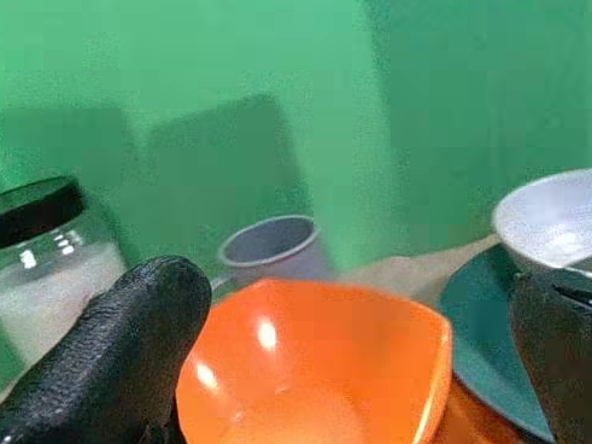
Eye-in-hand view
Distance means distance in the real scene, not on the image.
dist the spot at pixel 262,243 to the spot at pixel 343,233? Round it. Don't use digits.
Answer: eight centimetres
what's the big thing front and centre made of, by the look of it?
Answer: It looks like shiny plastic.
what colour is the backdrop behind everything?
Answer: Green
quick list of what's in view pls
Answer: An orange bowl, a grey cup, a clear jar with a black lid, a white bowl, a teal dish and dark gripper fingers.
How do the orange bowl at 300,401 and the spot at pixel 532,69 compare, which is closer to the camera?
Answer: the orange bowl at 300,401
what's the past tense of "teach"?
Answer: Taught
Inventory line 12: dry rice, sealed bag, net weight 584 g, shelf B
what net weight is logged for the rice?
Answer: 584 g
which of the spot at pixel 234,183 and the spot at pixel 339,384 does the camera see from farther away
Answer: the spot at pixel 234,183
